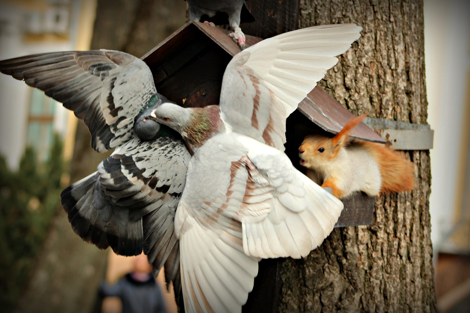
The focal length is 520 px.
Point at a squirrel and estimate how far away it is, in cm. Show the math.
Pixel: (355, 164)
Opposite edges: (298, 151), (414, 178)
Apparent span = sqrt((414 - 298)**2 + (178 - 151)**2) = 119 px
Actual span ~ 17.0 cm
Depth = focal length * actual span / apparent span = 520 * 17.0 / 119 = 74.3 cm
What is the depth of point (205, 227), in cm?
66.1
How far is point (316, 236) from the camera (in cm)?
64.8
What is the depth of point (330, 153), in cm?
71.0
